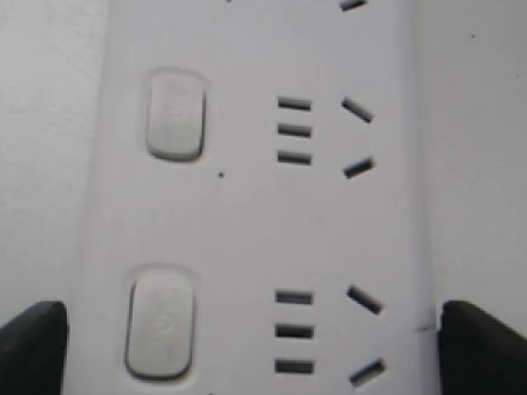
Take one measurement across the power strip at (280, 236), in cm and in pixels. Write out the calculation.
True span ≈ 7.0 cm
Endpoints: (82, 236), (427, 236)
Apparent span = 427 - 82 = 345 px
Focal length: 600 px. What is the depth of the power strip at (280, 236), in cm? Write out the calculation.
Depth = focal length × true span / apparent span = 600 × 7.0 / 345 = 12.2 cm
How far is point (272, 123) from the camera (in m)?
0.124
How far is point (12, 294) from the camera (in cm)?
12.7
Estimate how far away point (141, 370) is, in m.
0.105
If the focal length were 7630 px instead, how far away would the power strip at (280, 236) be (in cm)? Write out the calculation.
Depth = focal length × true span / apparent span = 7630 × 7.0 / 345 = 154.8 cm
